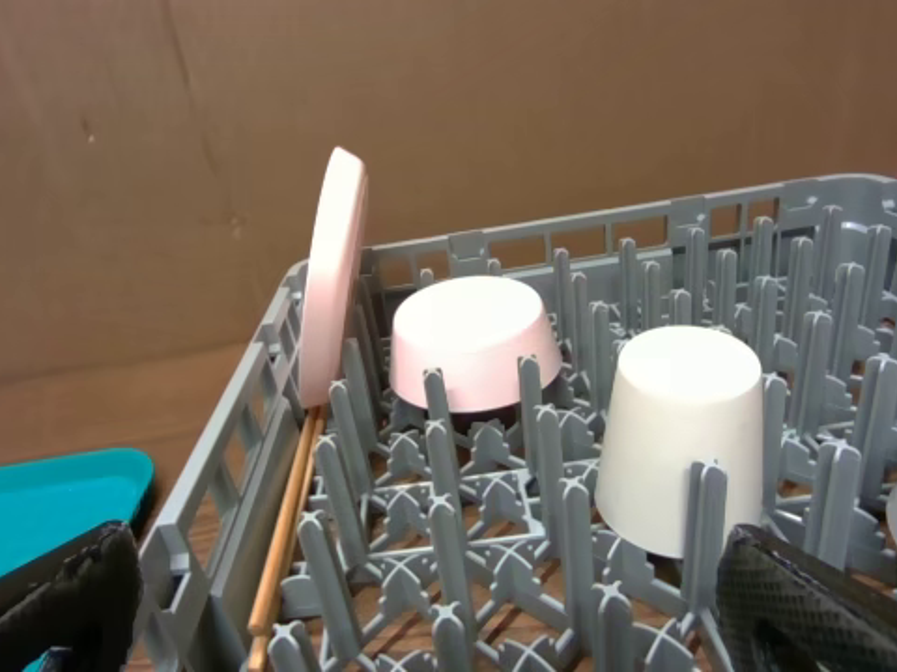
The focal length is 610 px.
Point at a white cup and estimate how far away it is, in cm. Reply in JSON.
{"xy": [686, 400], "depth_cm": 23.8}
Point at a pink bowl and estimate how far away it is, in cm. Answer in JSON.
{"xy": [471, 323], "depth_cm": 37.8}
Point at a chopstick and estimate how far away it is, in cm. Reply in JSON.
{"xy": [264, 615], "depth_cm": 27.0}
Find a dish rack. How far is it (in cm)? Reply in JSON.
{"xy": [856, 271], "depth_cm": 41.7}
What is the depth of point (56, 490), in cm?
44.1
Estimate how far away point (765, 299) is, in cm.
42.3
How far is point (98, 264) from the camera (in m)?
0.592
